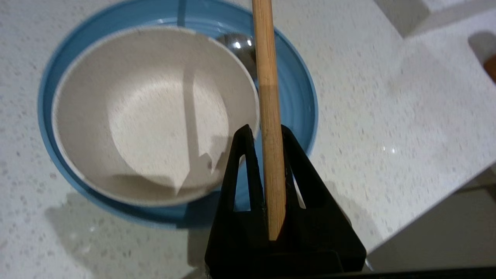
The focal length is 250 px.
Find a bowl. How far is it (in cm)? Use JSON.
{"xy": [155, 100], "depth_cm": 19.9}
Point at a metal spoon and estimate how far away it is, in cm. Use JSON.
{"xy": [238, 42], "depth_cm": 21.6}
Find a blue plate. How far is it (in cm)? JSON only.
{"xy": [210, 16], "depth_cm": 23.2}
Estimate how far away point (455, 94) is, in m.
0.284
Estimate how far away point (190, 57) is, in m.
0.187
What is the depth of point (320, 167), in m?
0.217
